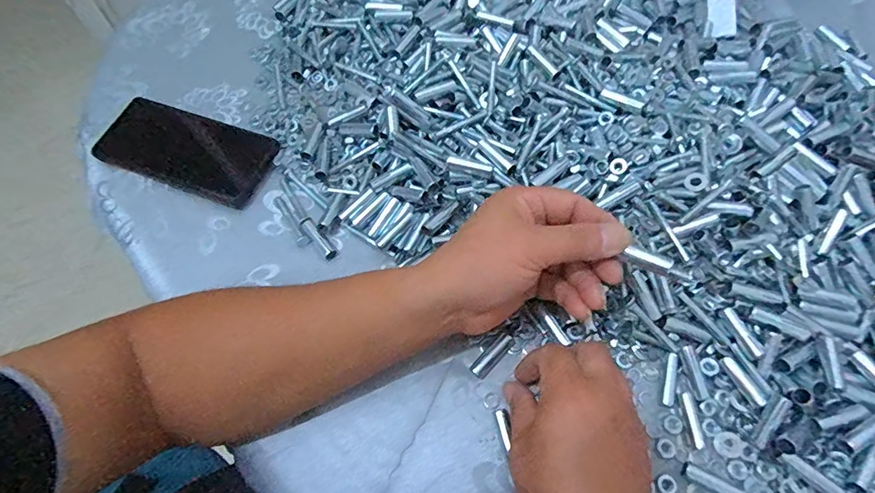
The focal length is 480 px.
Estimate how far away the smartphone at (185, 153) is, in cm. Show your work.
Edges: (111, 125), (264, 179)
Actual size across the line of sight ≈ 15.3 cm
Apparent size = sqrt((264 - 111)^2 + (179 - 125)^2) = 162 px
Distance from the camera = focal length * actual size / apparent size = 480 * 15.3 / 162 = 45.3 cm
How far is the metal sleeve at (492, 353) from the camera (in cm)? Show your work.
Edges: (512, 334), (474, 375)
Actual size across the line of sight ≈ 4.3 cm
Apparent size = sqrt((512 - 474)^2 + (375 - 334)^2) = 56 px
Distance from the camera = focal length * actual size / apparent size = 480 * 4.3 / 56 = 36.9 cm
